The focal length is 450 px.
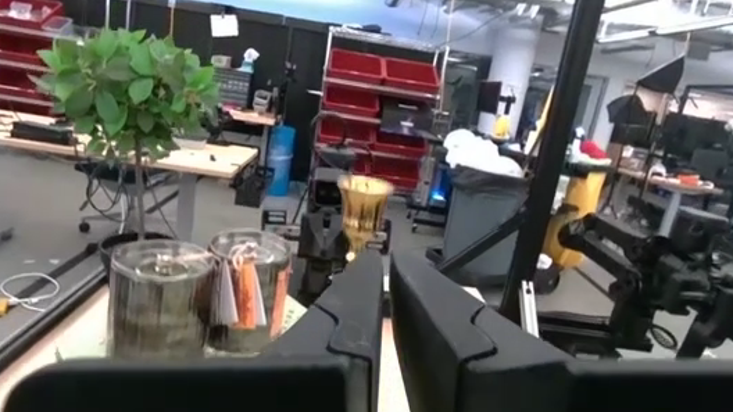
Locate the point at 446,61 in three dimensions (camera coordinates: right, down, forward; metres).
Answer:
(0.904, -1.649, 5.135)

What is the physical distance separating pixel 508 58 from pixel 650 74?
53.93 inches

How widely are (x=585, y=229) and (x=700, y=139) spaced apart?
4.935 m

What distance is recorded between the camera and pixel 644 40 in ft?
16.299

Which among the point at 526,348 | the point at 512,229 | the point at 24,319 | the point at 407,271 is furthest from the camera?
the point at 24,319

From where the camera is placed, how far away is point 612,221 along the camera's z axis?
0.989m

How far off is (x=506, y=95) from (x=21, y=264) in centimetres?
416.8

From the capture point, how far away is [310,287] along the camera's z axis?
0.754 m

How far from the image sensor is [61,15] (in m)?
5.027

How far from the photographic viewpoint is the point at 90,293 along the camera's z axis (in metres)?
0.728

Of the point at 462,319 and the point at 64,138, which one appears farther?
the point at 64,138

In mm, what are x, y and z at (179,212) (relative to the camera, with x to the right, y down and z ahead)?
(-1003, 37, 2362)

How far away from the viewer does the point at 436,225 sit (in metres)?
4.765

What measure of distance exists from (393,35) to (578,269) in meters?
3.271

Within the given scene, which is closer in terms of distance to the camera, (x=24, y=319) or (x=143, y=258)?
(x=143, y=258)

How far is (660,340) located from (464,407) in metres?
1.034

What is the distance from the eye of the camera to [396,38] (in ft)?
17.290

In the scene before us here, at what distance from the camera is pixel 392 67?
5215 millimetres

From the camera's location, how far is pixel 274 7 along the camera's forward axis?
17.722 ft

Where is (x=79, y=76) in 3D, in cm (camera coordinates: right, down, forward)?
(-36.6, -16.5, 54.9)

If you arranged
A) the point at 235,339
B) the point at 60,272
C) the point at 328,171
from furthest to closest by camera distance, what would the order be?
the point at 60,272
the point at 328,171
the point at 235,339

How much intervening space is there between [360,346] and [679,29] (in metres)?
6.016

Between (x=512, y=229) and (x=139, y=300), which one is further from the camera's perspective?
(x=512, y=229)
